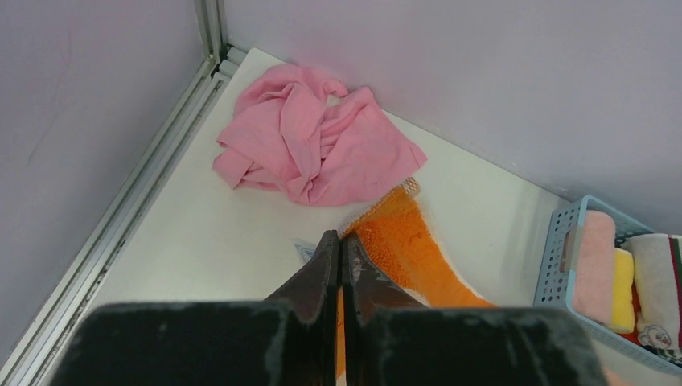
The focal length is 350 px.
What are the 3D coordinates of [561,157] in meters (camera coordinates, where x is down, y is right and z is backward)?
(-0.062, 0.363, -0.582)

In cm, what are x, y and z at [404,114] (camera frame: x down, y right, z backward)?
(-14.3, 10.5, -62.5)

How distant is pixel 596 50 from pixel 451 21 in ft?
0.558

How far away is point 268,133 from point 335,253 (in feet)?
1.296

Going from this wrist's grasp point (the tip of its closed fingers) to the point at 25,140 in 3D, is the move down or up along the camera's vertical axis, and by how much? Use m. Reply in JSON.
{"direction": "up", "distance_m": 0.069}

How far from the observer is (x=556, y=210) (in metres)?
0.646

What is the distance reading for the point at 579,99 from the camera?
0.470 m

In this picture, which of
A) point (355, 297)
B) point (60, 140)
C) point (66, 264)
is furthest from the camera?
point (66, 264)

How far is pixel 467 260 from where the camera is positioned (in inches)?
23.02

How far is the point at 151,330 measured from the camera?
0.105 ft

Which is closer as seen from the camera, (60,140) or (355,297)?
(355,297)

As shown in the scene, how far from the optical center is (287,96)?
512mm

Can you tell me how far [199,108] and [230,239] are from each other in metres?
0.235

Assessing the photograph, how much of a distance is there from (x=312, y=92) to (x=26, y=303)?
467mm

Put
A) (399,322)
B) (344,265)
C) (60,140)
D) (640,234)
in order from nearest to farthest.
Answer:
(399,322), (344,265), (60,140), (640,234)

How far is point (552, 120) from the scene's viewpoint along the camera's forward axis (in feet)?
1.700

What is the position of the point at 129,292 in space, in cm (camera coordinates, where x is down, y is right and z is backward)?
(12.8, -28.4, -45.1)

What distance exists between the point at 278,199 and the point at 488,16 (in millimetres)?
373

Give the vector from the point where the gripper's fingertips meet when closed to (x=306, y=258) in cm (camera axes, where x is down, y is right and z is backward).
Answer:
(7.8, -5.7, -37.1)

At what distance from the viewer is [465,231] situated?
0.600m

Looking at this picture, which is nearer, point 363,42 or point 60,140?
point 60,140

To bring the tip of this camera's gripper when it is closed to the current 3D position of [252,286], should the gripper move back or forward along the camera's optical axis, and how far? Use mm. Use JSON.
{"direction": "forward", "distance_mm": 340}

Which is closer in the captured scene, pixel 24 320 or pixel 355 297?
pixel 355 297

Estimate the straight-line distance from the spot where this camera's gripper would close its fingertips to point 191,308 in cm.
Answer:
11.7

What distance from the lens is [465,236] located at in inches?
23.52

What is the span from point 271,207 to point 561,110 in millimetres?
448

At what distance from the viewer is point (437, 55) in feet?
1.589
